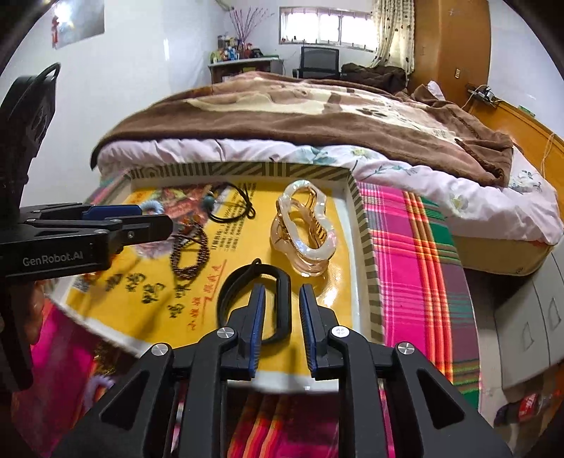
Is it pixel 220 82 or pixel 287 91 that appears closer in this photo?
pixel 287 91

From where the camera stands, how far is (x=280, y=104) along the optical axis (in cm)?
74.9

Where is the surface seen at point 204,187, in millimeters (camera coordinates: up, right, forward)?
(66, -101, 272)

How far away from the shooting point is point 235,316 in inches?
3.61

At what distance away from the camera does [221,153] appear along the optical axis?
0.486 meters

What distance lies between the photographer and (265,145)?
471 mm

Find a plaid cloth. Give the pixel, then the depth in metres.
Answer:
[416, 247], 0.202 metres

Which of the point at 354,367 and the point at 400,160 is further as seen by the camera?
the point at 400,160

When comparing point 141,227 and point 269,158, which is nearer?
point 141,227

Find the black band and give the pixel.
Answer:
(271, 299)

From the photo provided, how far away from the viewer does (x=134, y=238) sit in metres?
0.118

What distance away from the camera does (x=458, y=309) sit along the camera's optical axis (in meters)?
0.147

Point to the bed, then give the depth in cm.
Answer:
(317, 116), 62.2 cm

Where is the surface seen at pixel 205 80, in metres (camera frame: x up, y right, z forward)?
(1.688, -0.811, 1.797)

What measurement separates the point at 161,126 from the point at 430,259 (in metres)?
0.750

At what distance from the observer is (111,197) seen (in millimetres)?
241

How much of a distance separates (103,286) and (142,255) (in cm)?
5.9

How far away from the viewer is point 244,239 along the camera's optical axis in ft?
0.679

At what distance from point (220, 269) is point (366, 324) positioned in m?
0.127

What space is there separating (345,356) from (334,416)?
0.284 ft
